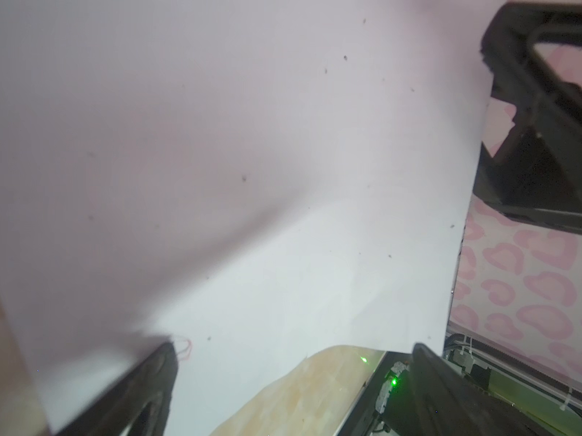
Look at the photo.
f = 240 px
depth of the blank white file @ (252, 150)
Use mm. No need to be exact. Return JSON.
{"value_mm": 87}
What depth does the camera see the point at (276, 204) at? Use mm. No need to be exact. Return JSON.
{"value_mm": 100}
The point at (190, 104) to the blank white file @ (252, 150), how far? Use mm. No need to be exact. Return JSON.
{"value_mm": 24}
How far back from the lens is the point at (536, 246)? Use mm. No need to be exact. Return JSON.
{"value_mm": 405}
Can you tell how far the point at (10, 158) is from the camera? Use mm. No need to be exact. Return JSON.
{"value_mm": 50}
